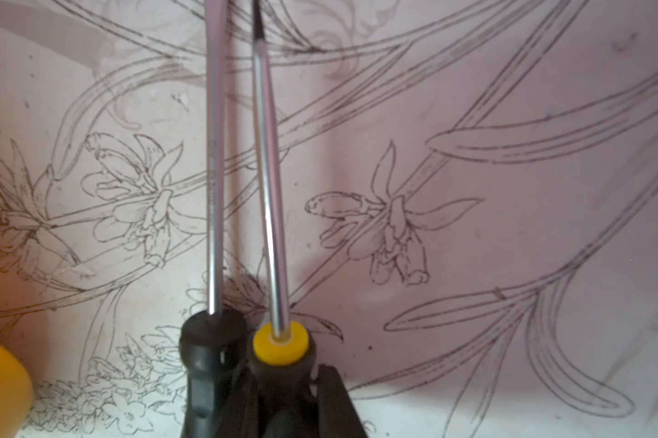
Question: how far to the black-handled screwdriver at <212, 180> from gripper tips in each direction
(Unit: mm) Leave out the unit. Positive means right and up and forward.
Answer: -24, 54, 26

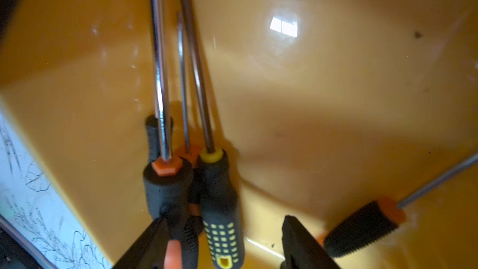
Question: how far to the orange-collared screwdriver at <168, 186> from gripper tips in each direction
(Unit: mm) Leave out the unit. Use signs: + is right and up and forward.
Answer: -28, 21, 5

